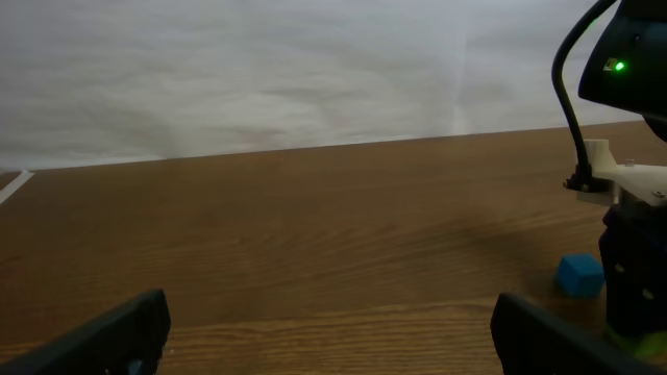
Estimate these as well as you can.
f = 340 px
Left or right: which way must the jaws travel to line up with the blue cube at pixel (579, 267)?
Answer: Right.
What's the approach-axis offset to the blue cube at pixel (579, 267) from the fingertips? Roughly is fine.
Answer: 18 cm.
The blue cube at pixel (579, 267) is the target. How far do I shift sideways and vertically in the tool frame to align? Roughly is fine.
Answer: Right by 22 cm, down by 12 cm.
